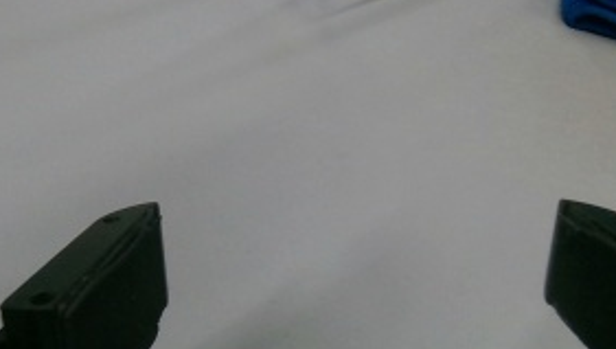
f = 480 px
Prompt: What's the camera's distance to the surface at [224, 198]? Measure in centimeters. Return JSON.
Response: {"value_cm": 16}

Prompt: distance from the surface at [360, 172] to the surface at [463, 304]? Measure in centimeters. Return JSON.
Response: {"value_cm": 6}

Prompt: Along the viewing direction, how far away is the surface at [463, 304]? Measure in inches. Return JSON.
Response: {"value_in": 6}

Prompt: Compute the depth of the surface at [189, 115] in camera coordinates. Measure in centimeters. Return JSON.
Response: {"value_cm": 19}

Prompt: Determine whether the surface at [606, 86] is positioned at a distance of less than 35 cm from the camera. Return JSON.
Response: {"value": true}

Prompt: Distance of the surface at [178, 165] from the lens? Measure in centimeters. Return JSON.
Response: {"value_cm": 17}

